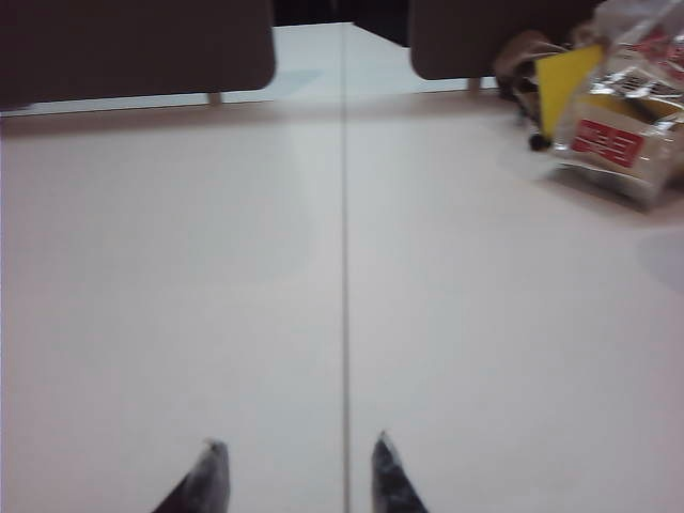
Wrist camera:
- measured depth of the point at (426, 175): 19.8 inches
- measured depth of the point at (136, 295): 14.0 inches
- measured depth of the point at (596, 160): 17.2 inches
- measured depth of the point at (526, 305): 12.8 inches
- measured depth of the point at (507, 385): 10.6 inches
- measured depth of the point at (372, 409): 10.2 inches
